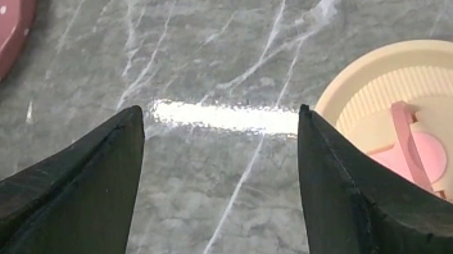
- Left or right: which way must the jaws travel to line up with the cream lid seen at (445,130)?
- right
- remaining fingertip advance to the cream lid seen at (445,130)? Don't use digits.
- four centimetres
